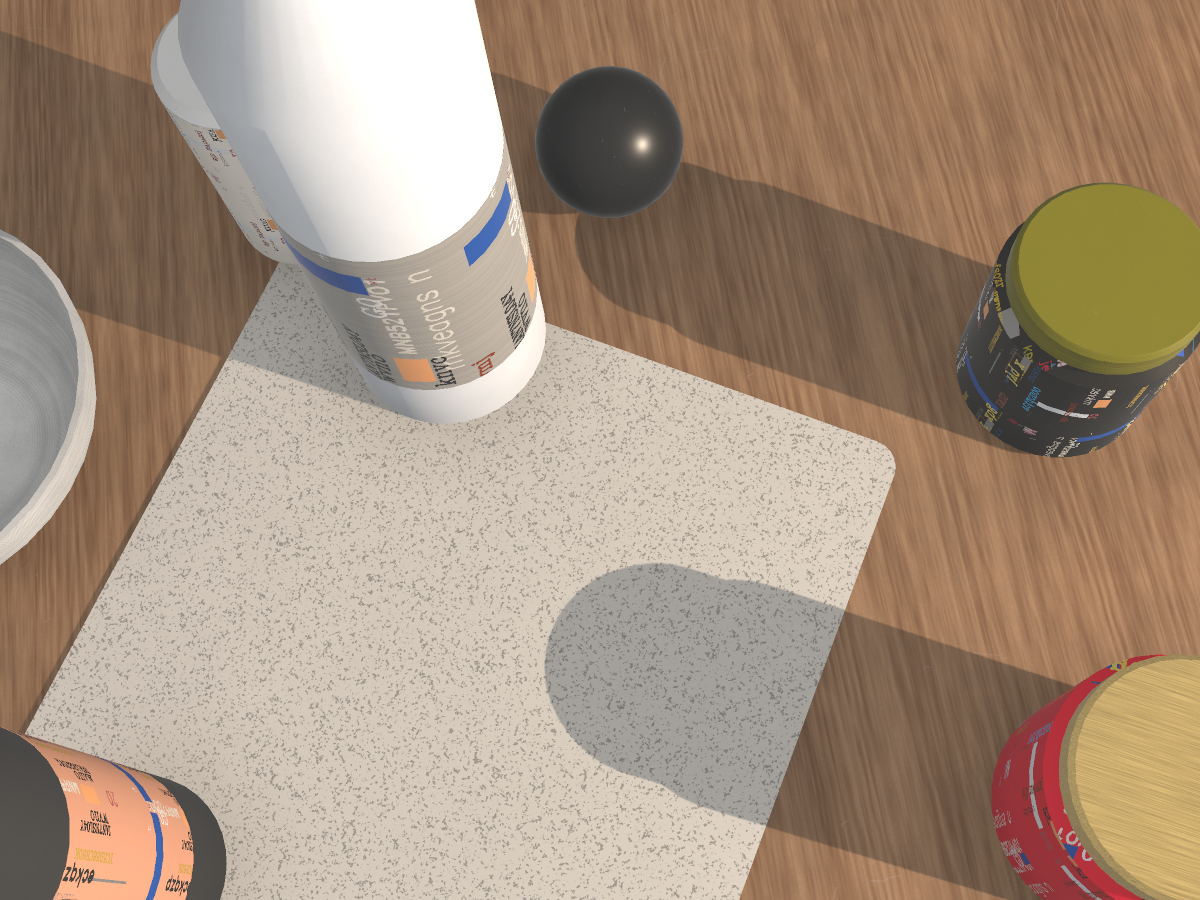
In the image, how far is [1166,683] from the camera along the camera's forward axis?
451 mm

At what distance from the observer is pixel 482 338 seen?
21.47 inches

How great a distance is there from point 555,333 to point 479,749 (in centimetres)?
18.8

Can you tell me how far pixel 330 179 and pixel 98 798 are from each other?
0.693ft

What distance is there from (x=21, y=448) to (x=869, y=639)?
383 millimetres

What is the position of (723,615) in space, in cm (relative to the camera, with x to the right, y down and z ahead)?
(5.2, 6.9, 57.5)

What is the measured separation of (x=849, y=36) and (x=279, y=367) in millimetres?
317

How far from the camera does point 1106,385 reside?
51.3 centimetres

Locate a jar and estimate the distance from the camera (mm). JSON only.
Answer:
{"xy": [1082, 319], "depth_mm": 503}

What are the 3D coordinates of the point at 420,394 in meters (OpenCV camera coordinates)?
(-0.076, -0.023, 0.580)

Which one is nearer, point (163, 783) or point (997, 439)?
point (163, 783)

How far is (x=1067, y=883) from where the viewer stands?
0.478 meters

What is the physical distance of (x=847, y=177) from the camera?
64.4cm

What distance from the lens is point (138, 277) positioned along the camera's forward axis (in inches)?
25.49

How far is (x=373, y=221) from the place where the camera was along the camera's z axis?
0.440 m

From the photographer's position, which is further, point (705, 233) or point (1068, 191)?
point (705, 233)

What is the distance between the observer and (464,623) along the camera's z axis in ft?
1.904

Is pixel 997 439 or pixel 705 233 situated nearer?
pixel 997 439
